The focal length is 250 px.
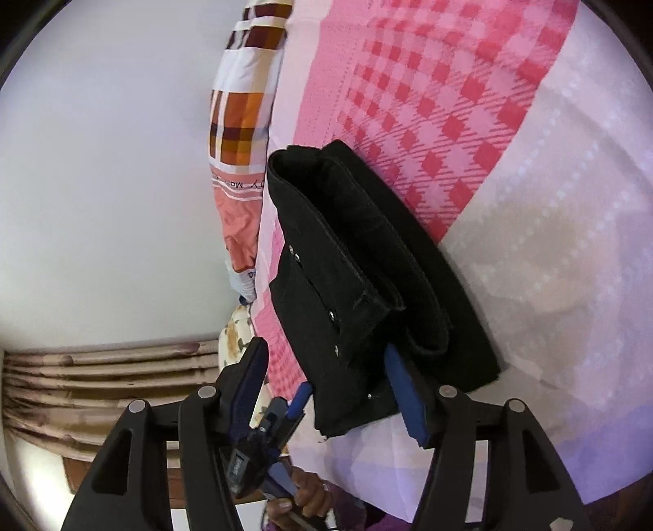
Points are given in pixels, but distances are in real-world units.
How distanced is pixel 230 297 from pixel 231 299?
0.055 ft

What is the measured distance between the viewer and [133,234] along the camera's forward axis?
67.2 centimetres

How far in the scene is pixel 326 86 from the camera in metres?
0.22

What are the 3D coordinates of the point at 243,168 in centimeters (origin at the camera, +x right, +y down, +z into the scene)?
(-18.5, -24.5, 50.7)

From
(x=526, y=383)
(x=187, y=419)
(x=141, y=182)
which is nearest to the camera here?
(x=187, y=419)

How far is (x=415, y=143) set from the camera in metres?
0.13

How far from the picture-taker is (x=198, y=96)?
0.45 meters

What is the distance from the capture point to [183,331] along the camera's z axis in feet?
3.85

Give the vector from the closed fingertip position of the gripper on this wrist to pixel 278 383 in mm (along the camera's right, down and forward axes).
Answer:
(-129, 251, 504)

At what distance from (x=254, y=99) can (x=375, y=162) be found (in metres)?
0.40

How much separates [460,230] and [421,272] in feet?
0.10

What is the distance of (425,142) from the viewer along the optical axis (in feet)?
0.41

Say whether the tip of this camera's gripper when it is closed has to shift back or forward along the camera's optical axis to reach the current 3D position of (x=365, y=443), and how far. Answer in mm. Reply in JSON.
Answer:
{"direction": "forward", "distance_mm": 91}

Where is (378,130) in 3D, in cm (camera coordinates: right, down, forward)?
(3.9, -10.9, 16.0)

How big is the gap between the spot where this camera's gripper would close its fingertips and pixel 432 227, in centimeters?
8.9

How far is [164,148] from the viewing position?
0.52m

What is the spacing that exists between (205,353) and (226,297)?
1.389 ft

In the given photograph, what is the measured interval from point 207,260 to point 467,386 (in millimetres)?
956

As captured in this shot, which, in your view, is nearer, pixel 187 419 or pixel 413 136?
pixel 187 419

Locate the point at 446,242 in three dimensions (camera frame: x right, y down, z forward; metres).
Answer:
(0.067, -0.019, 0.126)

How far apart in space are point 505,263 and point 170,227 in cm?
88.9

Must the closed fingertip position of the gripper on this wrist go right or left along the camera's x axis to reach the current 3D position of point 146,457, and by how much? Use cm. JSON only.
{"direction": "left", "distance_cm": 5.1}

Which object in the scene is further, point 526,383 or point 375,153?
point 375,153

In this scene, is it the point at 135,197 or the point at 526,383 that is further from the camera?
the point at 135,197

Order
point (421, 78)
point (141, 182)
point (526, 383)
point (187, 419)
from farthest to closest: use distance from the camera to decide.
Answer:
point (141, 182), point (421, 78), point (526, 383), point (187, 419)

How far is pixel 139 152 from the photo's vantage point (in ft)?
1.60

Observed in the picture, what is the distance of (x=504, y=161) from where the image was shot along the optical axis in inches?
3.24
